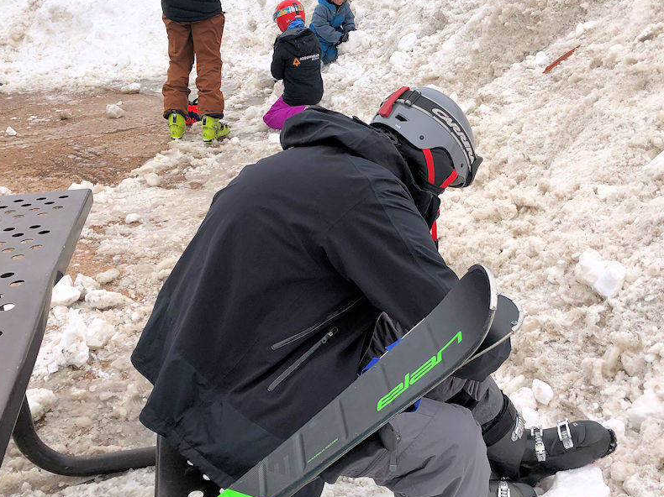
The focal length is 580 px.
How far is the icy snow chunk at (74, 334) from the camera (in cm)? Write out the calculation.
Edges: (77, 309), (68, 366)
Actual size ≈ 28.5 cm
Size in pixels = √((77 - 68)² + (366 - 309)²) = 58 px
Distance from the camera = focal length × actual size / size in pixels = 580 × 28.5 / 58 = 285.0 cm
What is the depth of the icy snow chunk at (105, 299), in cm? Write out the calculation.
Edges: (84, 300), (130, 300)
Actual size ≈ 26.1 cm
Size in pixels = 130 - 84 = 46 px
Distance from the camera = focal length × actual size / size in pixels = 580 × 26.1 / 46 = 329.1 cm
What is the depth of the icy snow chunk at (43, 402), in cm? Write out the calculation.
Edges: (37, 388), (37, 421)
Actual size ≈ 14.6 cm
Size in pixels = 421 - 388 = 33 px
Distance from the camera = focal length × actual size / size in pixels = 580 × 14.6 / 33 = 256.6 cm
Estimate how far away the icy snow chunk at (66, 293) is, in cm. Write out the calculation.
Edges: (66, 275), (66, 306)
Actual size ≈ 18.0 cm
Size in pixels = 306 - 275 = 31 px
Distance from the camera = focal length × actual size / size in pixels = 580 × 18.0 / 31 = 336.8 cm
